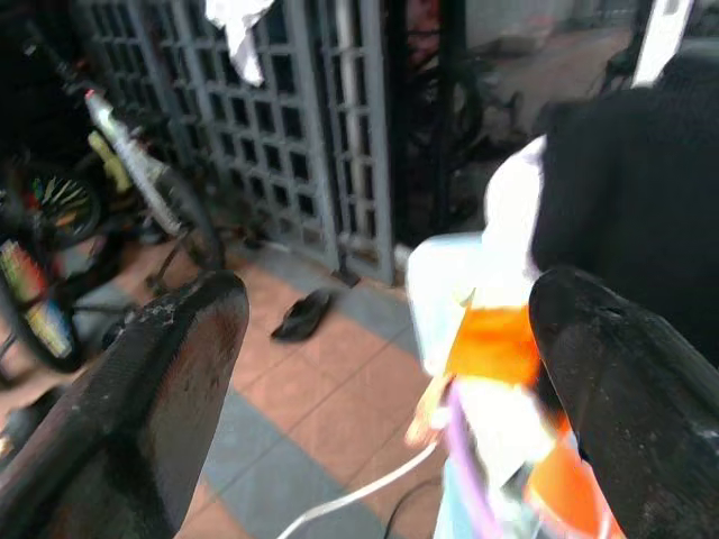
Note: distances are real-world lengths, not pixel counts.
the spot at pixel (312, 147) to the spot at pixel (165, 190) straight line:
49 cm
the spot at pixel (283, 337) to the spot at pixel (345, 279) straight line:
25 cm
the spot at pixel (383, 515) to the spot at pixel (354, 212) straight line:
74 cm
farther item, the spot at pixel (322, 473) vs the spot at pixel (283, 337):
the spot at pixel (283, 337)
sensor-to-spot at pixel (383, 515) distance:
86 cm
